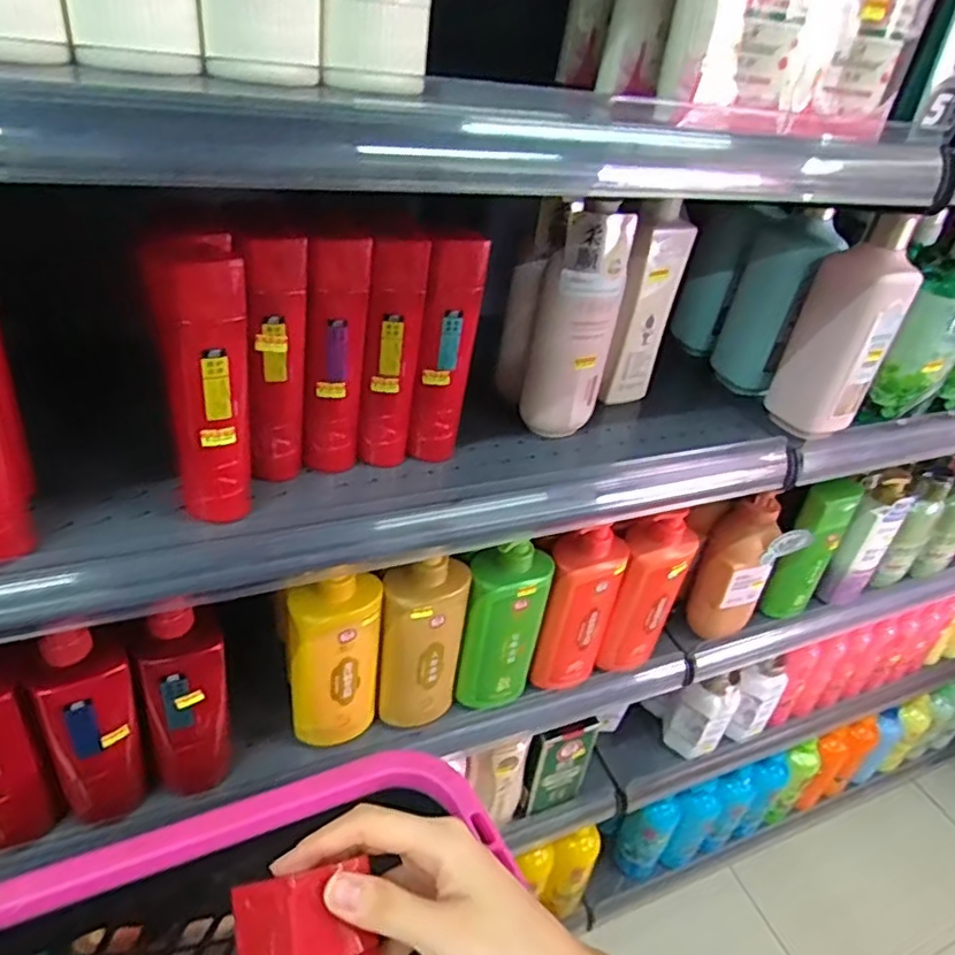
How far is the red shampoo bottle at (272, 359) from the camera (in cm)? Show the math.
Edge pixels: (272, 234), (272, 482)
Physical size: about 18.6 cm
Apparent size = 482 - 234 = 248 px
Focal length: about 680 px
Depth = focal length * physical size / apparent size = 680 * 18.6 / 248 = 51.0 cm
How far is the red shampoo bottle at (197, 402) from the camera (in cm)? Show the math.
Edge pixels: (190, 253), (231, 523)
Physical size: about 18.6 cm
Apparent size = sqrt((231 - 190)^2 + (523 - 253)^2) = 273 px
Depth = focal length * physical size / apparent size = 680 * 18.6 / 273 = 46.3 cm
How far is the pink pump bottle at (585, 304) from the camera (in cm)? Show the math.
Edge pixels: (604, 200), (547, 438)
Physical size: about 21.9 cm
Apparent size = sqrt((604 - 547)^2 + (438 - 200)^2) = 245 px
Depth = focal length * physical size / apparent size = 680 * 21.9 / 245 = 60.8 cm
